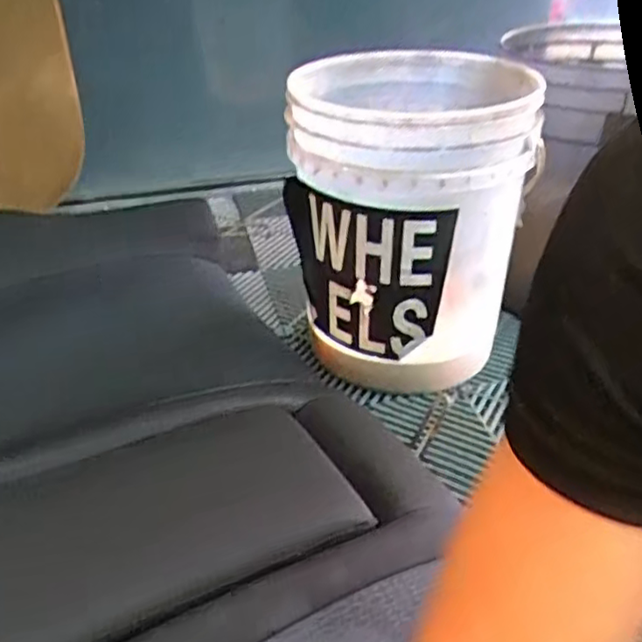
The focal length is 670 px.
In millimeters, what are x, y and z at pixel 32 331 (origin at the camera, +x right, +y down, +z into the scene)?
(-385, 15, 894)

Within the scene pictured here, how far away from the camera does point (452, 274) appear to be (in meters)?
0.762

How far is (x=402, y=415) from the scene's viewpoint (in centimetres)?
82.7

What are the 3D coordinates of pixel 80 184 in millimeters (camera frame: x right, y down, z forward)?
(-441, -252, 1230)

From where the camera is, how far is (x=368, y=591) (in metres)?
0.505

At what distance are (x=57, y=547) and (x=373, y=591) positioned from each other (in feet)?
0.826

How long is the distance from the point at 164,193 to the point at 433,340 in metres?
0.767

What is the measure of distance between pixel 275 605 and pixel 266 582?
0.069ft

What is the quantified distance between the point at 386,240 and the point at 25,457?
417mm

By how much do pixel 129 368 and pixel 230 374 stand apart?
144mm

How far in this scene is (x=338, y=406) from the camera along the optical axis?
73.3 centimetres

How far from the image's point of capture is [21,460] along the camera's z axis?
1.966ft

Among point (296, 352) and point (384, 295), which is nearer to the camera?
point (384, 295)

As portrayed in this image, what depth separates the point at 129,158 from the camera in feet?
3.822

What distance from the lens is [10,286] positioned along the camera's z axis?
0.868 meters

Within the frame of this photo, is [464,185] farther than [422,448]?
No

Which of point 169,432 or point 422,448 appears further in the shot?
point 422,448

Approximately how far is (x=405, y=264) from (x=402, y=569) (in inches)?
13.31

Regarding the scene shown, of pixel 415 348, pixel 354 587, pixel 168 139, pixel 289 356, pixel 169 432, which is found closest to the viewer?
pixel 354 587

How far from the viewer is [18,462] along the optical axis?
1.962 feet

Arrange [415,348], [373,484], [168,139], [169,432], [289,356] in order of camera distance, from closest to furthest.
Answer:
[169,432]
[373,484]
[415,348]
[289,356]
[168,139]

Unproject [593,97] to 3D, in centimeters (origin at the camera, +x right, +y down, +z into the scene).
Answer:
(31.6, -25.9, 77.5)

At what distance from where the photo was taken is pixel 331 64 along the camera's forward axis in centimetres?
75.0
